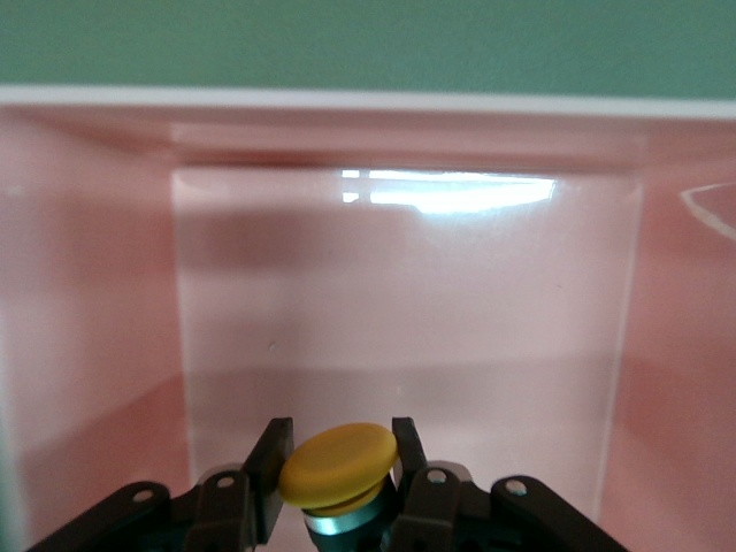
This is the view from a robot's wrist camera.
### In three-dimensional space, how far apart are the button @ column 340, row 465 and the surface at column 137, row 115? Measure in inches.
4.4 inches

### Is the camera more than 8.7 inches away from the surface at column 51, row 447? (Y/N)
N

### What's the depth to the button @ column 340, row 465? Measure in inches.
5.2 inches

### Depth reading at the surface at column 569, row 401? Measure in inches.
8.8 inches

